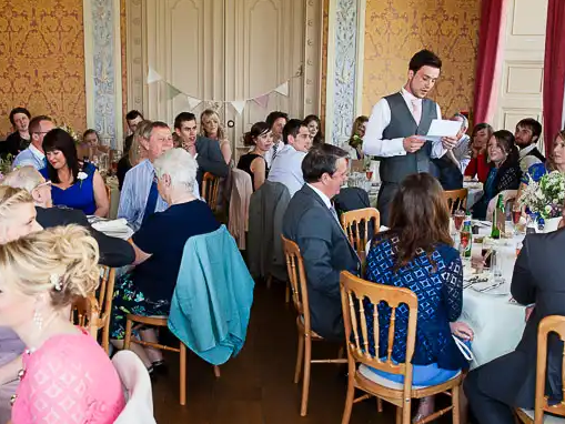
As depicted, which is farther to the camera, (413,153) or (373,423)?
(413,153)

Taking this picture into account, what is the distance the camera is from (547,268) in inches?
102

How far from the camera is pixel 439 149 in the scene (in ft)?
16.9

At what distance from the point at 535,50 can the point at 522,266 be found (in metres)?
6.09

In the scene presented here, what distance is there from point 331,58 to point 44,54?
139 inches

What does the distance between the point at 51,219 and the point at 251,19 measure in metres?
5.93

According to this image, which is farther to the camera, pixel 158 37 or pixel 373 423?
pixel 158 37

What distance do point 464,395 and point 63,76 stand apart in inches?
272

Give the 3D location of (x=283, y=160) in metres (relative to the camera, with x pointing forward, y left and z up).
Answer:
(5.79, 0.00, 0.41)

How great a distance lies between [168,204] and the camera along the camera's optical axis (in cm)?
420

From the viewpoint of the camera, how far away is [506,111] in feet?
27.8

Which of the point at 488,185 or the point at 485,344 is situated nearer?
the point at 485,344

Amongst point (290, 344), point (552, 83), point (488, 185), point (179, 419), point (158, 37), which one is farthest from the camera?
point (158, 37)

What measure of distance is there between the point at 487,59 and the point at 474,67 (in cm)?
55

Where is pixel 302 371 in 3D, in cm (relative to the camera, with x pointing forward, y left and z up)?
(424, -12, -96)

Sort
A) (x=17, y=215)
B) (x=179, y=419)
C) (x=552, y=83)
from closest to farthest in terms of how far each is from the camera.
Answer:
1. (x=17, y=215)
2. (x=179, y=419)
3. (x=552, y=83)

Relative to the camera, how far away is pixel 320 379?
13.6 ft

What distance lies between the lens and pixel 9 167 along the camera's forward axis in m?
6.41

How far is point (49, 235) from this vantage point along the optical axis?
1.98 m

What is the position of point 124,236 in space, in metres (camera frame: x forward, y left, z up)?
(4.23, 0.95, -0.15)

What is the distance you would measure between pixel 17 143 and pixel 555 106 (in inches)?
222

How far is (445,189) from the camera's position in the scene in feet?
17.8

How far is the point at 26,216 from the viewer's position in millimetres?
2916
